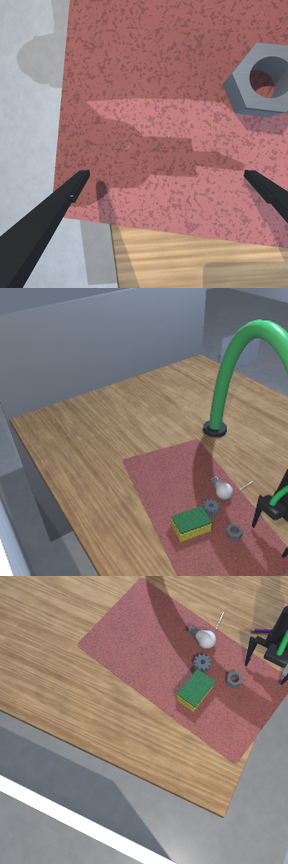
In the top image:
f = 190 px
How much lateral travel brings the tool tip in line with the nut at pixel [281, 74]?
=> Right 72 millimetres.
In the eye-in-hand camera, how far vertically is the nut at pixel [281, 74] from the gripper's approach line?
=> Up 61 millimetres.
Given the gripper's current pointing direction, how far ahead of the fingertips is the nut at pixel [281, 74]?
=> 18 millimetres.
